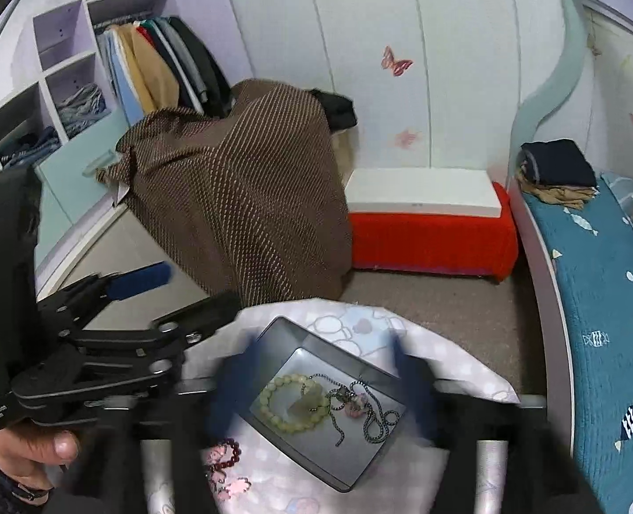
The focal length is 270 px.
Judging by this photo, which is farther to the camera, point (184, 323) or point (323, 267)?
point (323, 267)

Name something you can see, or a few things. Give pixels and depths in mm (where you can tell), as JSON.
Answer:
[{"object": "pale patterned cloth", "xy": [359, 326], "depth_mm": 293}, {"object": "dark red bead bracelet", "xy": [226, 453]}, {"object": "blue sheet", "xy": [610, 331]}, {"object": "grey metal tray", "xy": [288, 331], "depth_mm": 256}, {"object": "green bead bracelet", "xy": [295, 402]}]

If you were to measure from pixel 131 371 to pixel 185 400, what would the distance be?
0.033 metres

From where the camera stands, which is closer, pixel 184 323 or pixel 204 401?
pixel 204 401

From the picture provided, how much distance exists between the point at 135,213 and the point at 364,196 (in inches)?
32.94

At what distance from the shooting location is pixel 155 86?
2.292 feet

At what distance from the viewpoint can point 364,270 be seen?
126.4 centimetres

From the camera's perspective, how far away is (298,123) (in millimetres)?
697

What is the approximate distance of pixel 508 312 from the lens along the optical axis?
912 millimetres

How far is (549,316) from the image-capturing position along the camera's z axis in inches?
21.63

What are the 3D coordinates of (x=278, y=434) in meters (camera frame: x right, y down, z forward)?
(-0.038, 0.169, 0.220)

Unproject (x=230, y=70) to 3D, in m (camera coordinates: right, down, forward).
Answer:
(-0.384, -0.833, 0.967)

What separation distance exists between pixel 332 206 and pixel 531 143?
2.837 feet

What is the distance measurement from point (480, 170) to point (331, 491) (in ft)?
4.171

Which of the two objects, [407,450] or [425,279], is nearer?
[407,450]

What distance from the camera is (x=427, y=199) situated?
946 millimetres

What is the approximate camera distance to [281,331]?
0.832 feet

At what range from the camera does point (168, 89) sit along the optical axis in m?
0.742
